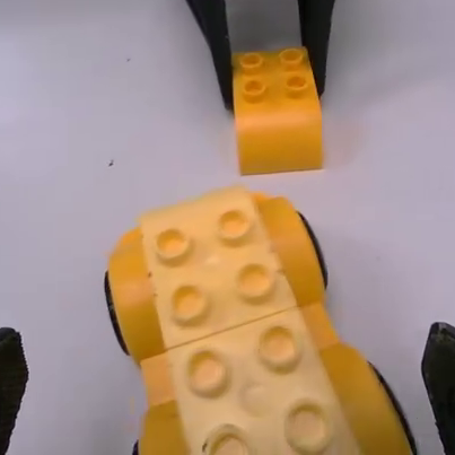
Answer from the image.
teleop check: sideways distance from claw to the plain-sided yellow block @ (277, 105) in millimetres? Leave out the unit. Positive means right. -> +21
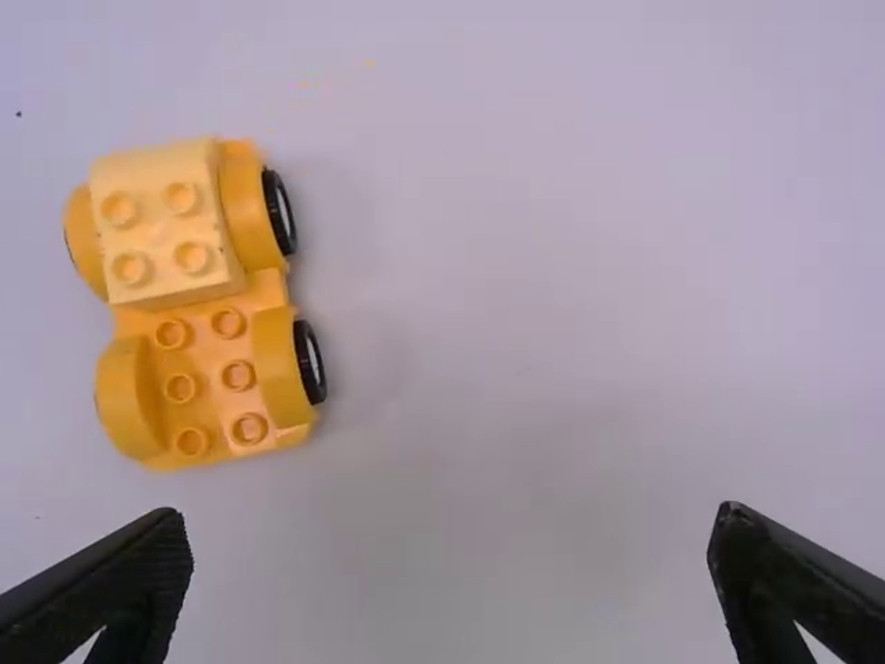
teleop check: sideways distance from claw to the pale yellow block @ (163, 238) in millimetres? Leave out the unit. Use signs: + is right. -> -75
